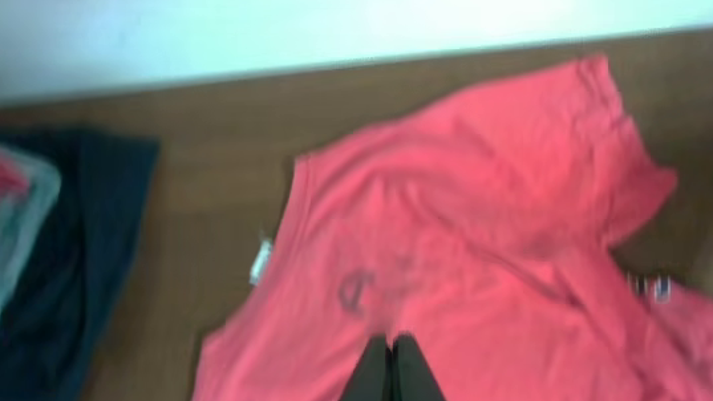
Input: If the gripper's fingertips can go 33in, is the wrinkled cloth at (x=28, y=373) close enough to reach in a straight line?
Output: Yep.
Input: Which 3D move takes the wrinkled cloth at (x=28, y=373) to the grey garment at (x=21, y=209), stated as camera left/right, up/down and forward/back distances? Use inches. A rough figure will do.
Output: 1in to the left, then 5in up, then 1in forward.
